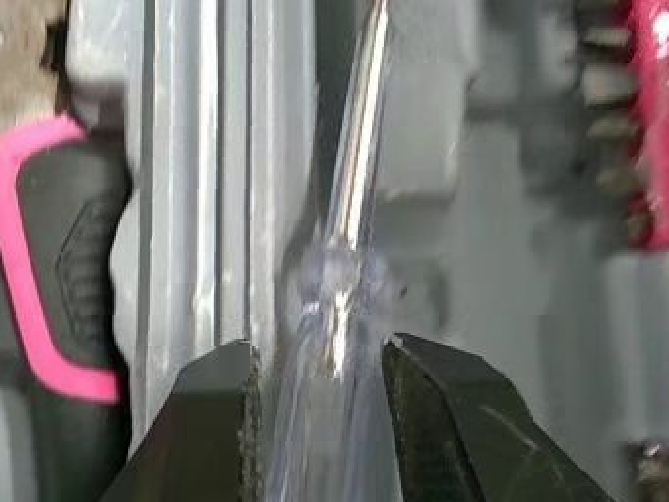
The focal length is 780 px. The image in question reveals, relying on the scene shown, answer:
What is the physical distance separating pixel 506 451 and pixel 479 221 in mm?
63

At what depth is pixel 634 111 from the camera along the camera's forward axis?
0.13 meters

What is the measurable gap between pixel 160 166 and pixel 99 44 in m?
0.02

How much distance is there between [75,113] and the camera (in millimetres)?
123

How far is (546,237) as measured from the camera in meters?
0.13

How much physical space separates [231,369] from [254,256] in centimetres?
2.5

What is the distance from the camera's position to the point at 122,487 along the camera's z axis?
69mm

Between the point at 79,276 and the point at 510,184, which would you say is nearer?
the point at 79,276

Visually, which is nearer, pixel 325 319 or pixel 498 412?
pixel 498 412

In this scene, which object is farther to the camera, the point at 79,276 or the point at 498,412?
the point at 79,276

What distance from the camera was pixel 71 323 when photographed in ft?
0.36

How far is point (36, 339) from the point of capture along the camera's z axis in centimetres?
10.7

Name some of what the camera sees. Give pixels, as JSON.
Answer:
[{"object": "clear-handled screwdriver", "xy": [364, 109]}]

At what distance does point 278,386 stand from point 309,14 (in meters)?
0.06

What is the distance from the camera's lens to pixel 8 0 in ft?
0.39

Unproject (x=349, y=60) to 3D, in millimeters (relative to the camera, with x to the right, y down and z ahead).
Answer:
(2, -30, 124)

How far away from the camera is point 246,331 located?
0.11 meters

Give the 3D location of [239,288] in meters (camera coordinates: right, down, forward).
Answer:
(-0.014, 0.006, 0.113)
